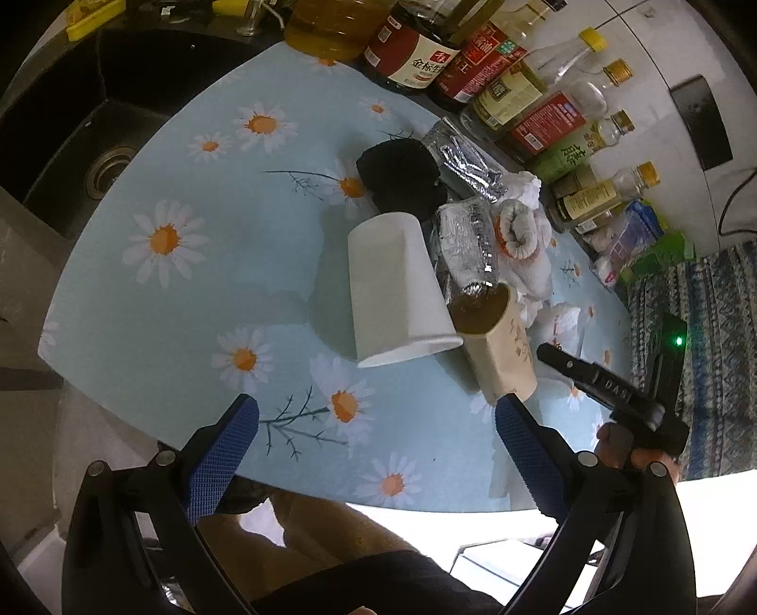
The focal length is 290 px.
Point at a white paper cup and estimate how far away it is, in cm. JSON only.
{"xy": [400, 317], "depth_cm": 15.7}
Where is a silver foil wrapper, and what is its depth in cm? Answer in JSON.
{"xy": [463, 255], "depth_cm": 20.7}
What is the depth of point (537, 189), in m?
0.293
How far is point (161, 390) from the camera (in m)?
0.143
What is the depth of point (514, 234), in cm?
22.2
